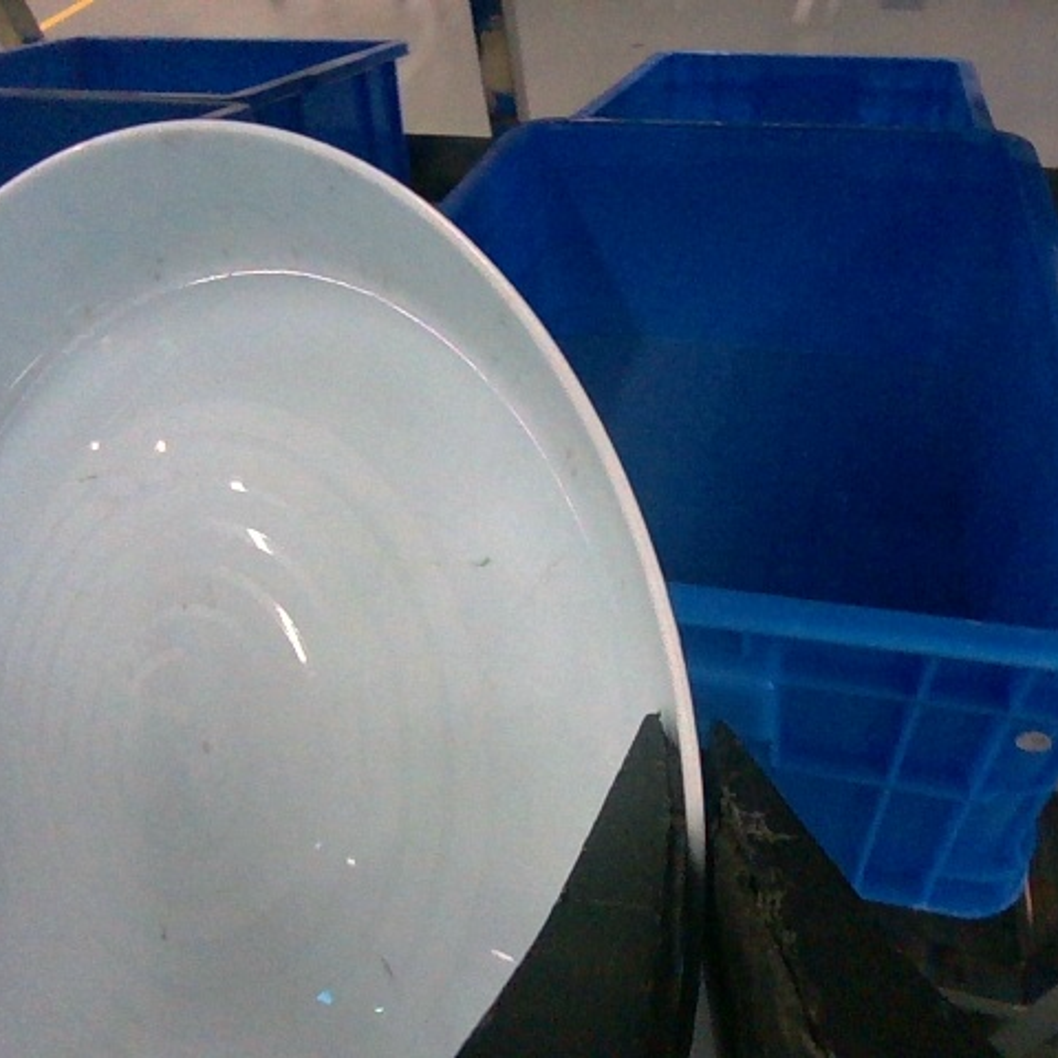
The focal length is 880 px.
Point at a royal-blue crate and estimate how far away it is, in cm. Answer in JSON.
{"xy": [682, 87], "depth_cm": 95.9}
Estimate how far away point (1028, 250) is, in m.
0.439
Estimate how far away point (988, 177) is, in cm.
54.9
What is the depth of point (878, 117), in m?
0.939
